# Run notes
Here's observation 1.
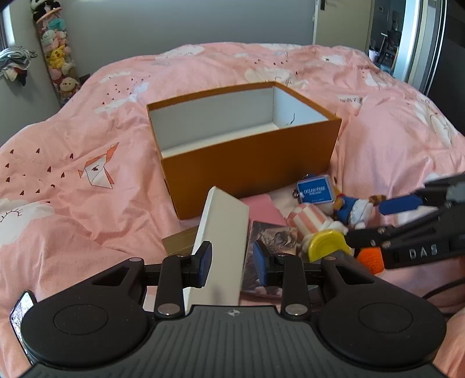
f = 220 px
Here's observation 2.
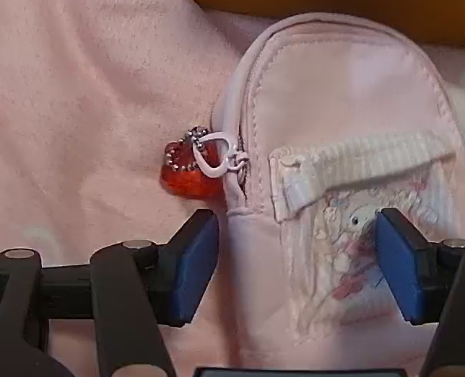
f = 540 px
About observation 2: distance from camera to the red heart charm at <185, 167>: 16.8 cm
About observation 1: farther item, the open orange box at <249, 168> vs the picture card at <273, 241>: the open orange box
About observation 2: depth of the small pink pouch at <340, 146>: 14.9 cm
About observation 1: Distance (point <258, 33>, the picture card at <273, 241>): 211.3 cm
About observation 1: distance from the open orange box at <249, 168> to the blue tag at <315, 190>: 10.0 cm
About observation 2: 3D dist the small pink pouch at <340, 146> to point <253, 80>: 3.1 cm
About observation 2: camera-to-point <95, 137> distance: 17.4 cm
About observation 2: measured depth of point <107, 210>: 17.2 cm
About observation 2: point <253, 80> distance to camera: 14.8 cm
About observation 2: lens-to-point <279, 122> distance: 14.8 cm
